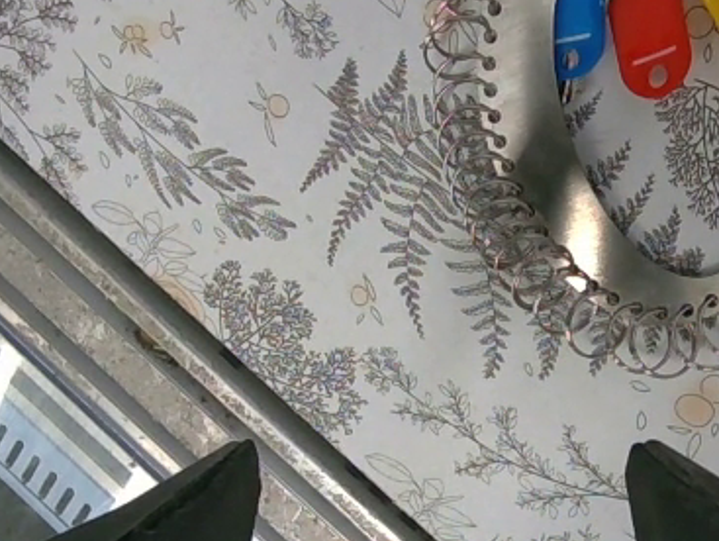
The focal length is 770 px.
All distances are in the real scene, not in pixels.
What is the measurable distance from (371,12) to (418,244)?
0.08 meters

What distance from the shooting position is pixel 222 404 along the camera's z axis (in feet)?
1.06

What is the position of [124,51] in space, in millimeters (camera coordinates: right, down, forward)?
(-87, -81, 310)

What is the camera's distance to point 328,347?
29.6cm

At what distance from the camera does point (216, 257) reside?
309 millimetres

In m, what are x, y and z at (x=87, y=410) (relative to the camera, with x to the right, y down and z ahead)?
(-0.119, 0.062, 0.348)

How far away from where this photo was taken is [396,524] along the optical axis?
298 millimetres

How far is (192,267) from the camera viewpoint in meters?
0.31

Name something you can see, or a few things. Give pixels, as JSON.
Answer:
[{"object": "keyring", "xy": [529, 171]}]

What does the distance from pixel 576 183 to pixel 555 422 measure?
84mm

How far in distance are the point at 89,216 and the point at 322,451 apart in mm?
135

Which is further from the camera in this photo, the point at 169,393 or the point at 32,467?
the point at 32,467

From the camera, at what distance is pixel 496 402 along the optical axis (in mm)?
271

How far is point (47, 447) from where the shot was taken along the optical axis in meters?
0.36

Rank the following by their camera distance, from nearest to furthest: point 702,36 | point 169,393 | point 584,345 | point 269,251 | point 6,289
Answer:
1. point 702,36
2. point 584,345
3. point 269,251
4. point 169,393
5. point 6,289

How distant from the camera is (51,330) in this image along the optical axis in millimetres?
350

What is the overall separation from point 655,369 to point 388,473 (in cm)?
11.2

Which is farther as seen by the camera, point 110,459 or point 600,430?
point 110,459
